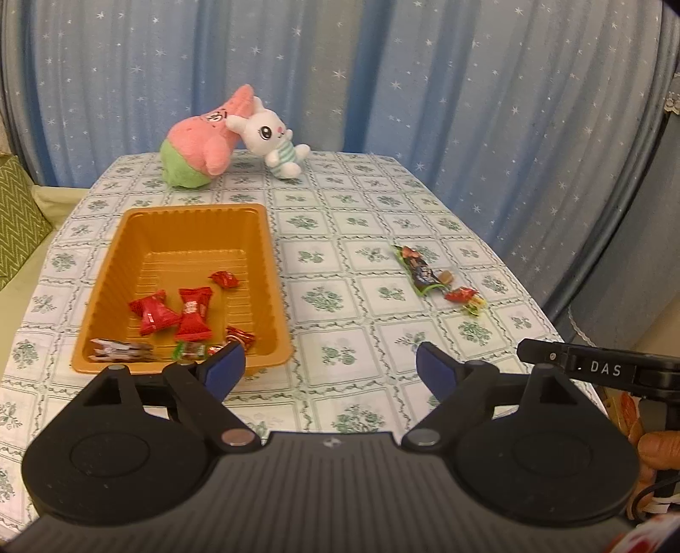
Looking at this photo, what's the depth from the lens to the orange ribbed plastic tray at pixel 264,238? 398 mm
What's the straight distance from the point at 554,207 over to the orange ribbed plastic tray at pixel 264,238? 1213 mm
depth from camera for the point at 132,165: 654 mm
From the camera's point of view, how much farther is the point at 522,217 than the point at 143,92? 369 mm
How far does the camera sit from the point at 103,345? 220 mm
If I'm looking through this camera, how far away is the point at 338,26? 633 mm
